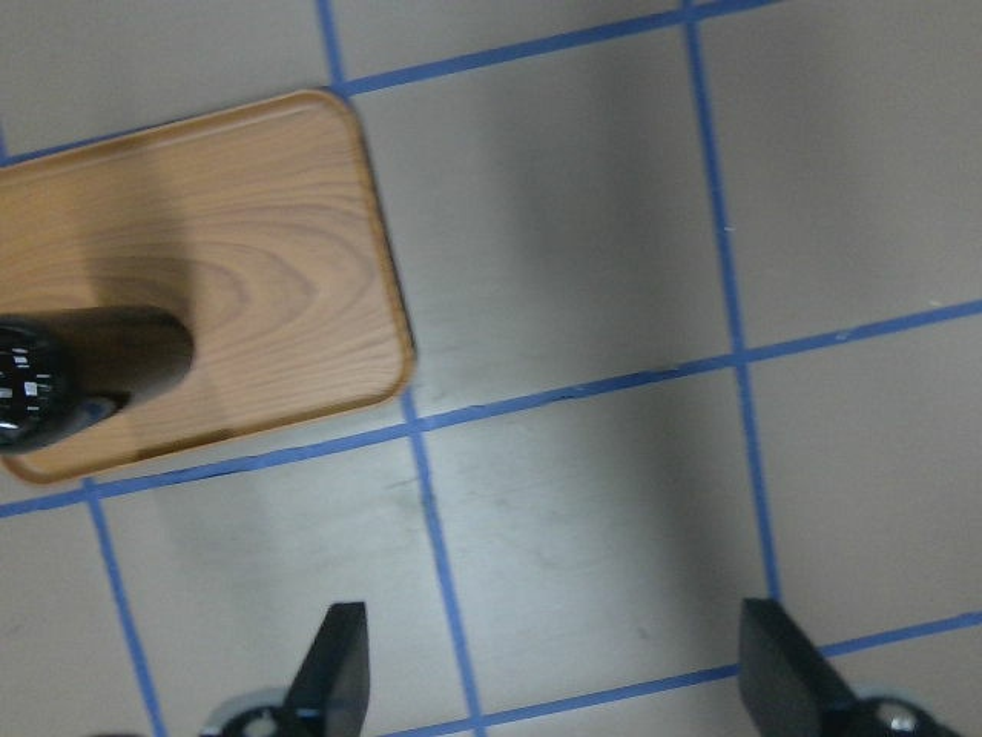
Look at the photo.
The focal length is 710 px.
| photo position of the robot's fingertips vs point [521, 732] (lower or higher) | Higher |
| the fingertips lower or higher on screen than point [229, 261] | Lower |
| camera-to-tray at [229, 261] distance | 0.505m |
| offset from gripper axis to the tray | Left: 0.202m; up: 0.098m |
